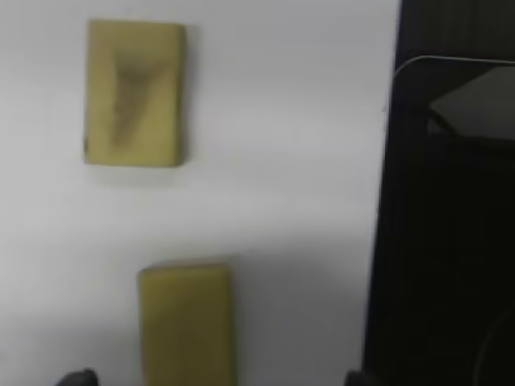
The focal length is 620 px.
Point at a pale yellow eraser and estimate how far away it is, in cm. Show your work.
Position in the image: (135, 58)
Edge pixels: (133, 166), (136, 22)
Span in pixels = sqrt((136 - 133)^2 + (166 - 22)^2) = 144 px
Actual span: about 3.2 cm
Distance from the camera = focal length * actual span / span in pixels = 620 * 3.2 / 144 = 13.8 cm
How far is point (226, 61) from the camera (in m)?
0.155
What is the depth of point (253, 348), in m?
0.161
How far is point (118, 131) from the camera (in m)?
0.144
